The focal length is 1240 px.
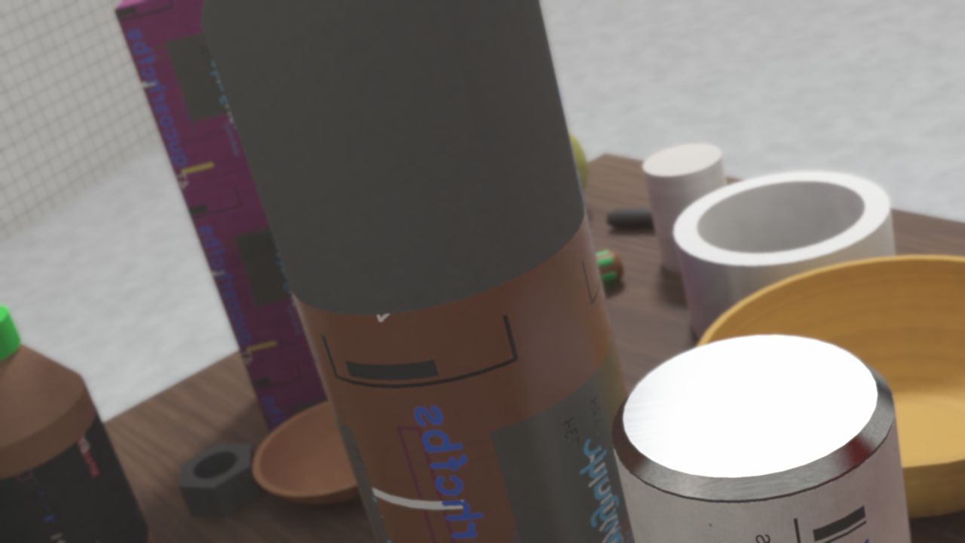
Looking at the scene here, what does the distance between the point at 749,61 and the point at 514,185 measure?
3500 millimetres

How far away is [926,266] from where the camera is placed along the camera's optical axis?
502 mm

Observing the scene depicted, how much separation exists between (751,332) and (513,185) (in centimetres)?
22.0

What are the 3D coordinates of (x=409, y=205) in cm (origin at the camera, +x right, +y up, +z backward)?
(-1.8, 1.6, -30.7)

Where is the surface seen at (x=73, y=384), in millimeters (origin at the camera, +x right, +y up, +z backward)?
(-159, -44, -481)

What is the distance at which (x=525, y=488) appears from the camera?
34.5 cm

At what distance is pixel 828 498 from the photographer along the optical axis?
29.9cm

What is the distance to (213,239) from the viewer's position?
1.797 ft

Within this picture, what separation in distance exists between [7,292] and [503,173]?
11.017 feet

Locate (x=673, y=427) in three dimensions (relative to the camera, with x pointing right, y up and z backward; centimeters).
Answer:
(5.0, -4.1, -32.5)

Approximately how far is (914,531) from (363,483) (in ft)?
0.65

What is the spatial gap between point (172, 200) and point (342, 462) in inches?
132.89

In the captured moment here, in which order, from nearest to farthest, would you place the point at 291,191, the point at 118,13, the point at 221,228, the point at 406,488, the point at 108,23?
the point at 291,191
the point at 406,488
the point at 118,13
the point at 221,228
the point at 108,23

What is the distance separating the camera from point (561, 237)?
33.2cm

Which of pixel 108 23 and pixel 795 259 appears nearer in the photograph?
pixel 795 259

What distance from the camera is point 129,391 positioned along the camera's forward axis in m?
2.67

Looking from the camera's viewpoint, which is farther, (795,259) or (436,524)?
(795,259)

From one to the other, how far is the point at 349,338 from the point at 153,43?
0.23m

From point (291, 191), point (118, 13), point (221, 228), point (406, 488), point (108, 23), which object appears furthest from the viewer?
point (108, 23)

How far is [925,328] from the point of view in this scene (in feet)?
1.65

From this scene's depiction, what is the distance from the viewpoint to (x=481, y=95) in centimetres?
30.3

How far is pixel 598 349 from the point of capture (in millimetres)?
352
